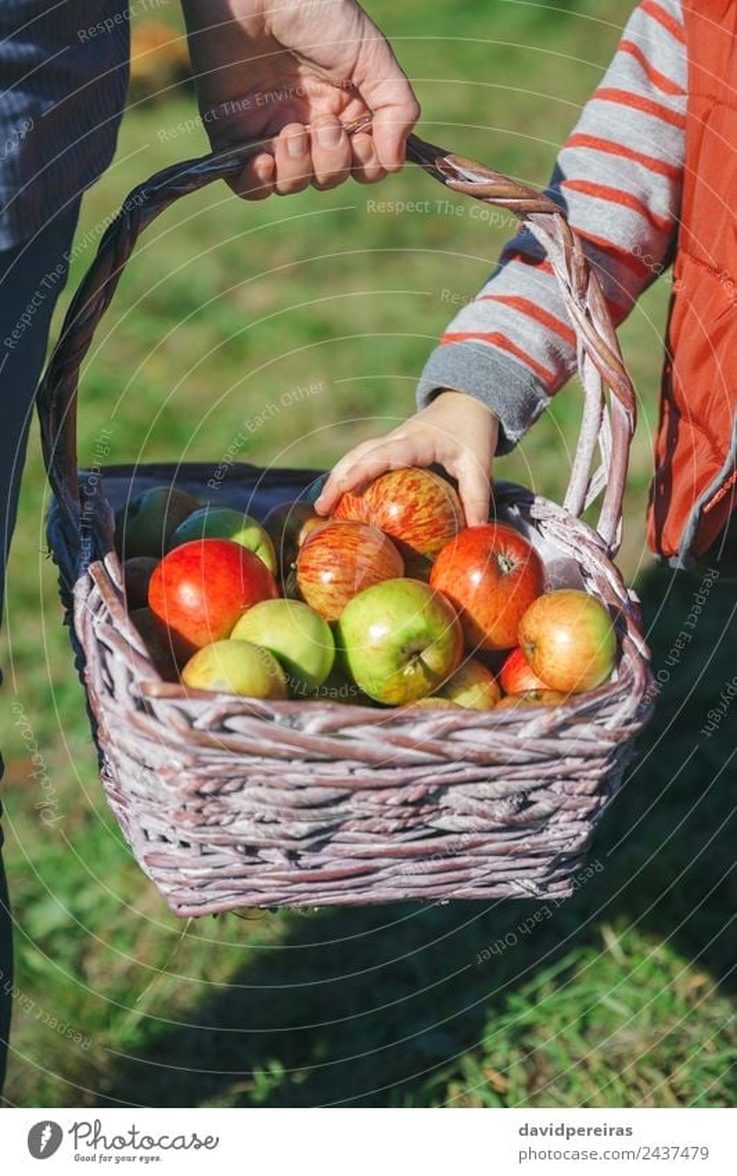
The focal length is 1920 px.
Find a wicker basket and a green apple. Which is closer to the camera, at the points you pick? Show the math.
Wicker basket: at (338, 756), depth ≈ 96.1 cm
Green apple: at (399, 640), depth ≈ 108.7 cm
Compare the depths: 96.1 < 108.7
Answer: wicker basket
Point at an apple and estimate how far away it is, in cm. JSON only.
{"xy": [207, 590], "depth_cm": 109.5}
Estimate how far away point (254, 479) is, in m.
1.25
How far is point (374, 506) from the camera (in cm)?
119.9
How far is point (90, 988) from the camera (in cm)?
142.5
